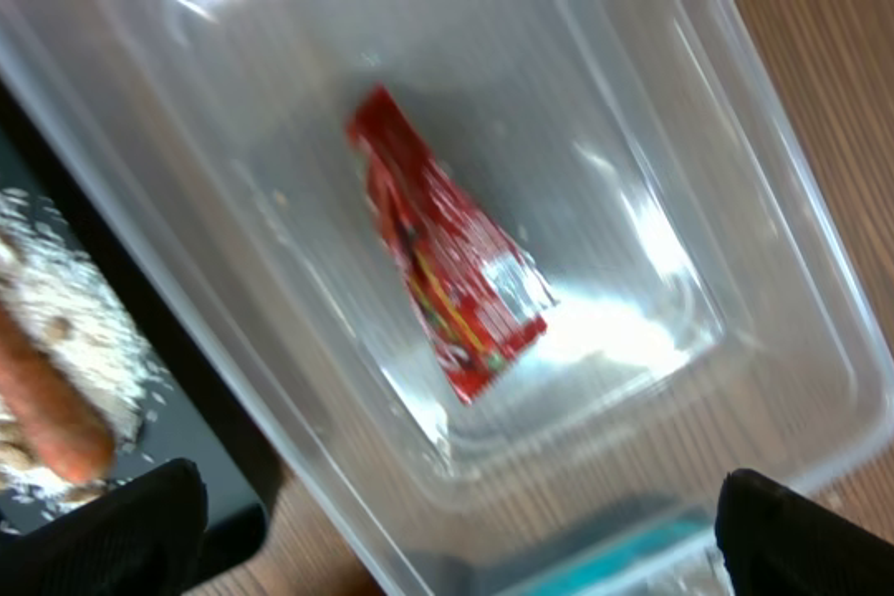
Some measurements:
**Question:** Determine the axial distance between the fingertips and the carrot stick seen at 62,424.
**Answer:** 13.4 cm or so.

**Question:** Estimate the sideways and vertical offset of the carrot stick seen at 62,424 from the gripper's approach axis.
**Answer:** It's 19.5 cm left and 9.6 cm down.

